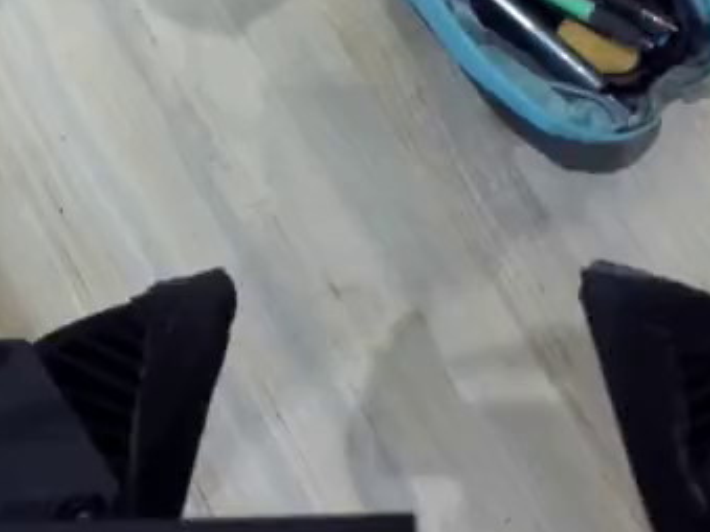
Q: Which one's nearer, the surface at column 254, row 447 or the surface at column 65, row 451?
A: the surface at column 65, row 451
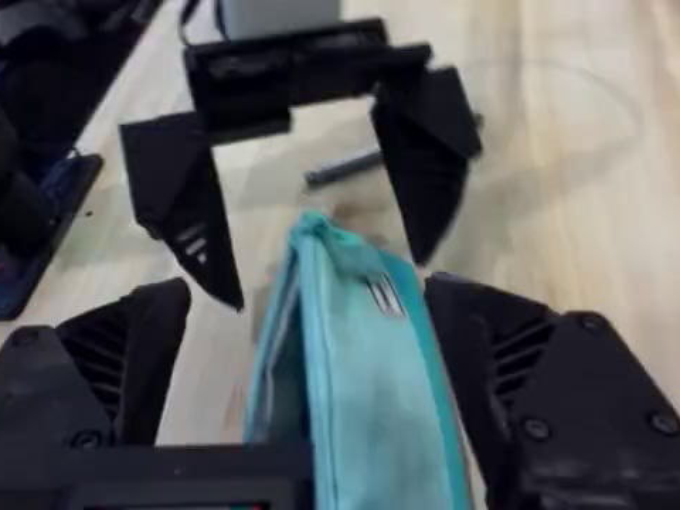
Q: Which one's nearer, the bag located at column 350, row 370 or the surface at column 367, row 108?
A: the bag located at column 350, row 370
